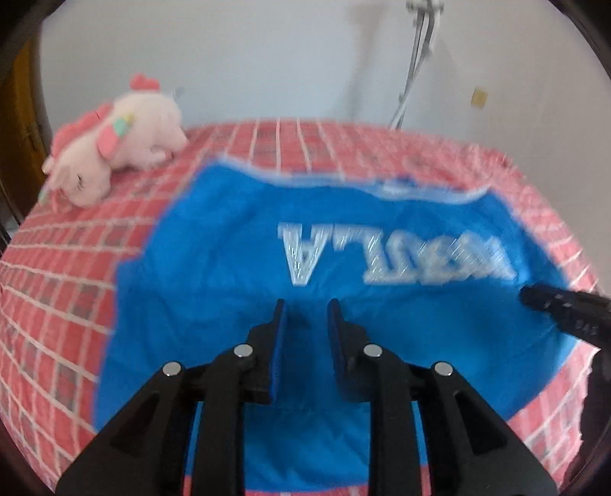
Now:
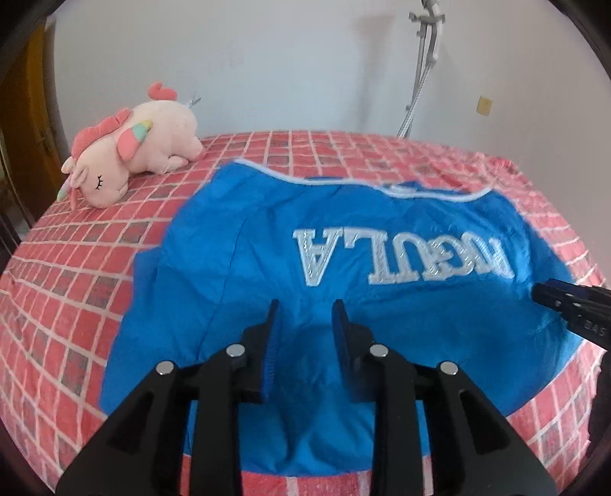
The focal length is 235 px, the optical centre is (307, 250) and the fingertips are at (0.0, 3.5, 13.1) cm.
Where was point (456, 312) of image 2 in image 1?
[454, 318]
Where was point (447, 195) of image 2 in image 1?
[441, 192]
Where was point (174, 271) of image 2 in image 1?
[159, 277]
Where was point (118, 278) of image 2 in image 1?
[102, 286]
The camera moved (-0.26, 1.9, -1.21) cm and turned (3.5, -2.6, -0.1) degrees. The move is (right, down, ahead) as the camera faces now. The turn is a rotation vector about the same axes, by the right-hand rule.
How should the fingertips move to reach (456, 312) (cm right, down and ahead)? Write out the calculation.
Same point in image 1: (454, 318)
Lens distortion: too large to triangulate
Estimated depth ~ 13.8 cm
Right of the camera ~ 10.6 cm
Down from the camera ~ 4.4 cm
From the fingertips = (right, down, depth) - fingertips = (10.6, 4.4, 13.8) - (0.0, 3.5, 13.1) = (10.6, 0.9, 0.7) cm
If I closed now, would that point be between the fingertips? no
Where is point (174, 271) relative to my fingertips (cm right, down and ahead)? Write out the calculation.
Same point in image 1: (159, 277)
Lens distortion: too large to triangulate
Estimated depth ~ 14.8 cm
Right of the camera ~ -9.5 cm
Down from the camera ~ 1.5 cm
From the fingertips = (right, down, depth) - fingertips = (-9.5, 1.5, 14.8) - (0.0, 3.5, 13.1) = (-9.5, -2.0, 1.7) cm
If I closed now, would that point be between the fingertips? no
